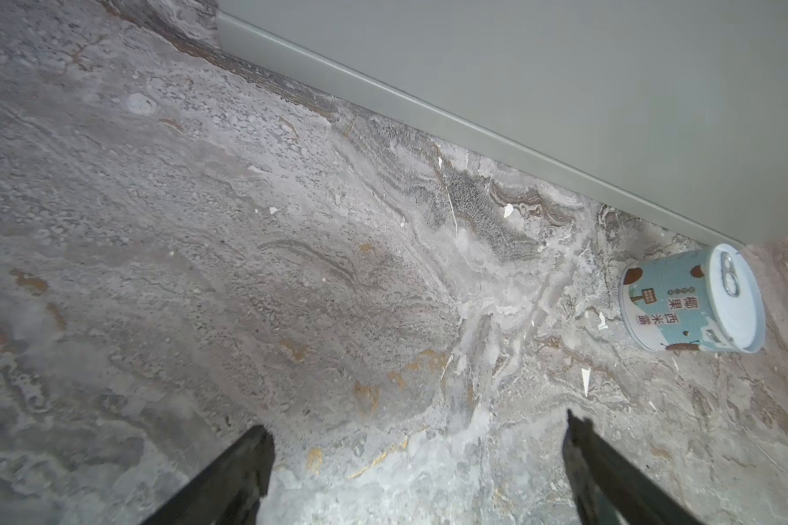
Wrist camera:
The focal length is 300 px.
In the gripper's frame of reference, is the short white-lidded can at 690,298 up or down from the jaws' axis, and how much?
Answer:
down: 0.025 m
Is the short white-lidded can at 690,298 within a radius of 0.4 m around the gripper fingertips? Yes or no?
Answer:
yes
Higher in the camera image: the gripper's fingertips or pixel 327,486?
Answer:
the gripper's fingertips
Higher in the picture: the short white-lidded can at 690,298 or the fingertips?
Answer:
the short white-lidded can at 690,298
